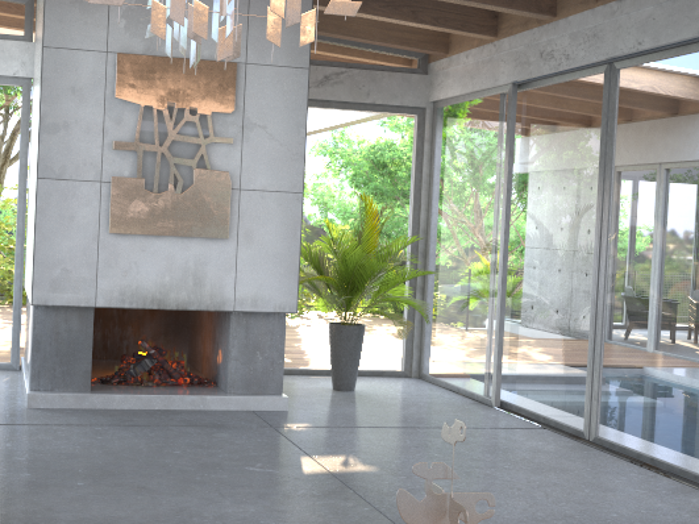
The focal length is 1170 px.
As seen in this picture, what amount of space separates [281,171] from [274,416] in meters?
1.89

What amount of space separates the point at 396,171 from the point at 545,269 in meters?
2.66

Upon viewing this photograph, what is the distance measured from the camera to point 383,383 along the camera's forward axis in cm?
1108

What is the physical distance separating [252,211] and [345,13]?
562 centimetres

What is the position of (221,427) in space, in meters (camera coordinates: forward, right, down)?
(8.26, -0.91, 1.17)

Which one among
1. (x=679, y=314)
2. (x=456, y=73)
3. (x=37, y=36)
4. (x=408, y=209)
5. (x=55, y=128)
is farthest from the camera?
(x=408, y=209)

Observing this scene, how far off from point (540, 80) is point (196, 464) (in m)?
4.48

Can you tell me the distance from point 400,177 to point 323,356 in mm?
1929

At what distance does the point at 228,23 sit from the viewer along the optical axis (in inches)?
130

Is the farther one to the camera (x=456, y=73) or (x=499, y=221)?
(x=456, y=73)

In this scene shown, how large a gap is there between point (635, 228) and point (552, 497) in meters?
2.27

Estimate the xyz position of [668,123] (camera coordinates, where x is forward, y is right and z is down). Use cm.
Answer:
(779, 208, -91)

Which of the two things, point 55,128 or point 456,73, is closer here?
point 55,128

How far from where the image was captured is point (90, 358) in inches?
347

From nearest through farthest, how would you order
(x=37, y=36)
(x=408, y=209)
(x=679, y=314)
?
(x=679, y=314) → (x=37, y=36) → (x=408, y=209)

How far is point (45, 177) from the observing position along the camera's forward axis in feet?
28.0

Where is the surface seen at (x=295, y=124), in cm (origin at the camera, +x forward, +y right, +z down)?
(907, -42, -107)

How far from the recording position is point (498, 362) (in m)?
9.95

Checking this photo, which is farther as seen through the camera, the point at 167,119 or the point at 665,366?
the point at 167,119

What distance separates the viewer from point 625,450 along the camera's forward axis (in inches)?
319

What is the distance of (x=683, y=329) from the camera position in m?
7.52

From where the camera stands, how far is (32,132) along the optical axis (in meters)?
10.0

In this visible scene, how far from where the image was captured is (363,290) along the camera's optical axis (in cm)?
1029
